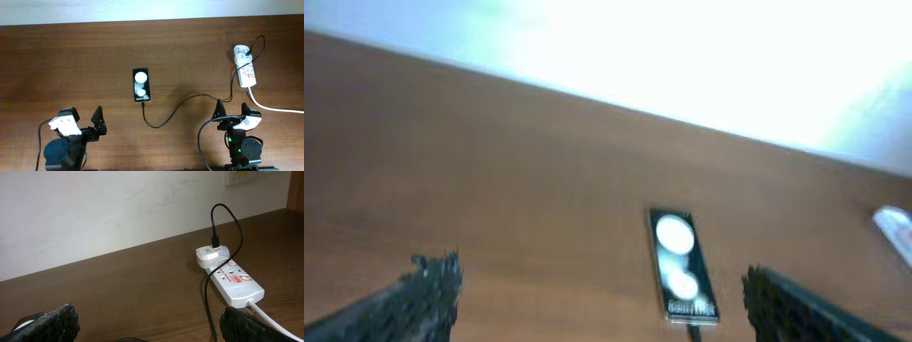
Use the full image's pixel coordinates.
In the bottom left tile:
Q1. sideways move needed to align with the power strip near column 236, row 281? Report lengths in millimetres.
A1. 166mm to the right

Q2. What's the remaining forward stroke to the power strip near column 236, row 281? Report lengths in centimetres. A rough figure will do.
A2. 18cm

